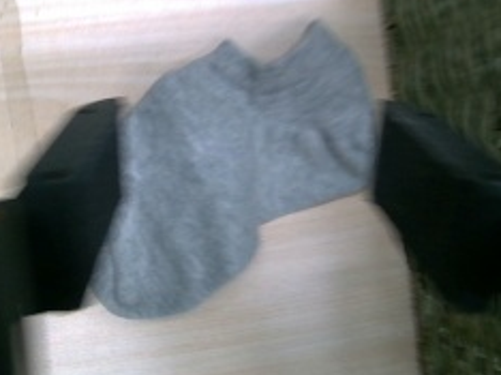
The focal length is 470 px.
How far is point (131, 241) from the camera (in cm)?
18.7
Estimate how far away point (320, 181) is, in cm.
20.2
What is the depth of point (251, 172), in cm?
19.5
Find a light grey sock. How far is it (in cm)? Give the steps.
Location: (247, 140)
Endpoints: (159, 82), (259, 224)
Apparent span = sqrt((259 - 159)^2 + (224 - 82)^2) = 174 px
Actual span ≈ 7.1 cm
Depth = focal length * actual span / apparent span = 470 * 7.1 / 174 = 19.2 cm
